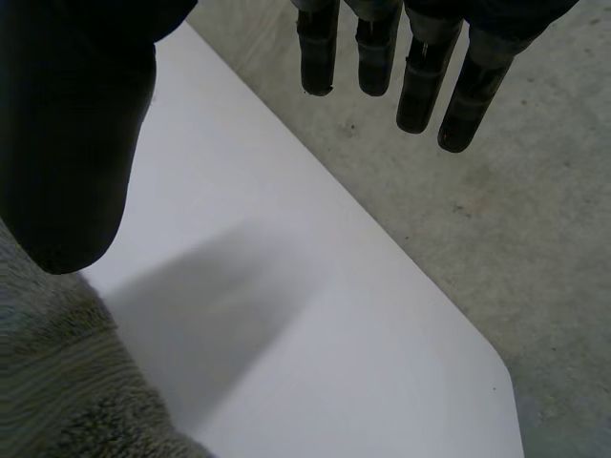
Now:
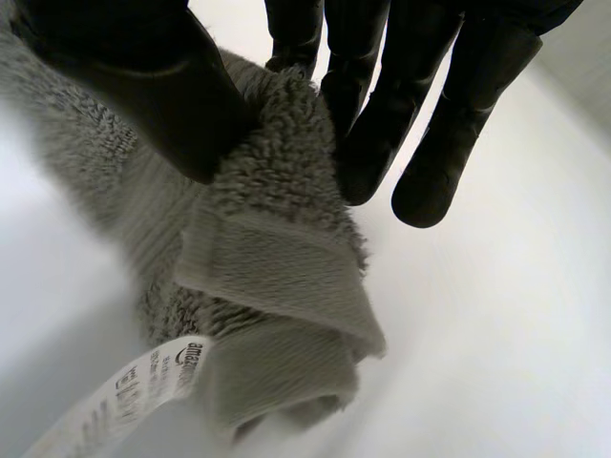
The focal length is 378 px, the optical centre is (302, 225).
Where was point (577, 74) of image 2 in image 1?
[400, 212]
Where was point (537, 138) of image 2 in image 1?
[371, 283]
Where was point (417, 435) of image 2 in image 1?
out of view
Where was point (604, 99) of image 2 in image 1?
[424, 236]
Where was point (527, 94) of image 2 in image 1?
[360, 232]
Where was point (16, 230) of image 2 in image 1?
out of view
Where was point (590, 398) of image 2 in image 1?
out of view
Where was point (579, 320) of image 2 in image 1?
out of view
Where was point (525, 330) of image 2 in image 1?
out of view
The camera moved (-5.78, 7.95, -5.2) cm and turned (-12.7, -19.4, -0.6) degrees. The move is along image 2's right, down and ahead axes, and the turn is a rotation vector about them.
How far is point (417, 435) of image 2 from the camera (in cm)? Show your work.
Same point in image 1: out of view, so can't triangulate
Depth by eye ≈ 20.3 cm
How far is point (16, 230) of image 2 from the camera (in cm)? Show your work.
Same point in image 1: out of view, so can't triangulate
Depth by eye ≈ 16.7 cm
